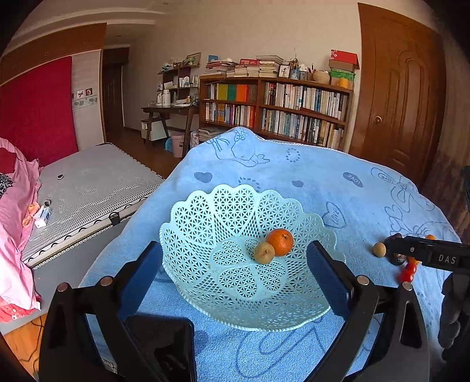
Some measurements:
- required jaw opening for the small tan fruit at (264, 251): 2.8 cm
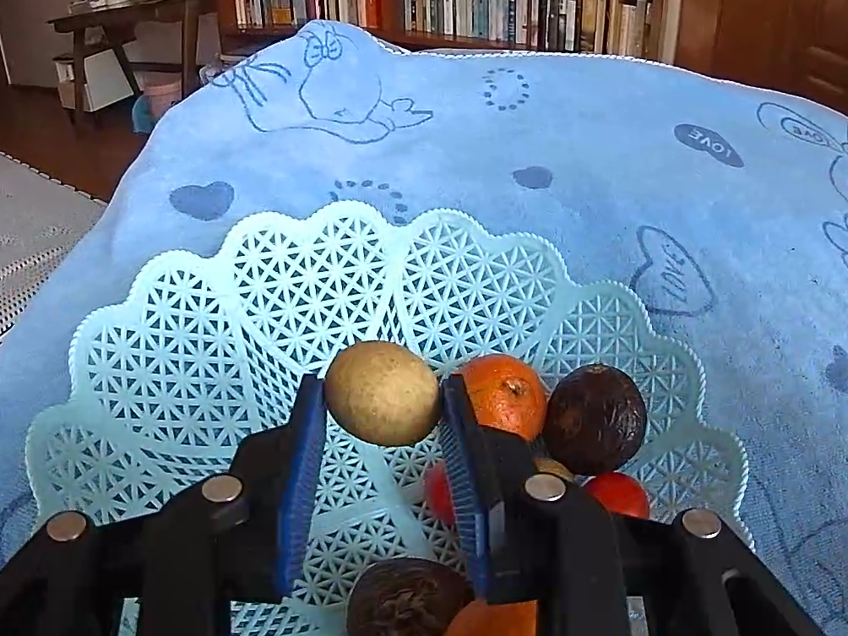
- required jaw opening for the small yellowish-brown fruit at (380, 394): 2.6 cm
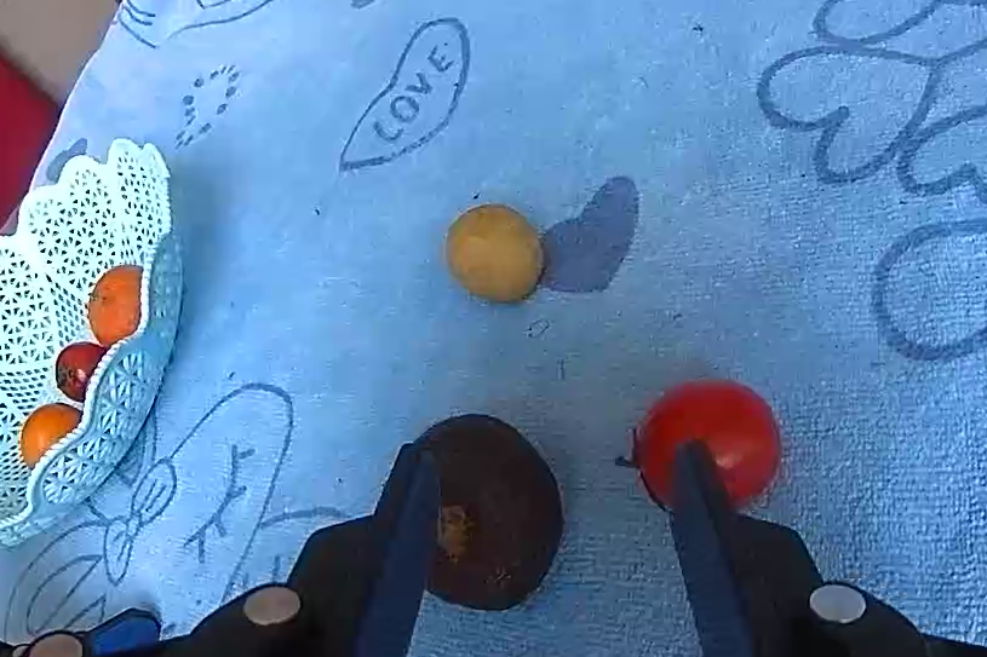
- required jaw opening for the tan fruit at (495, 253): 2.6 cm
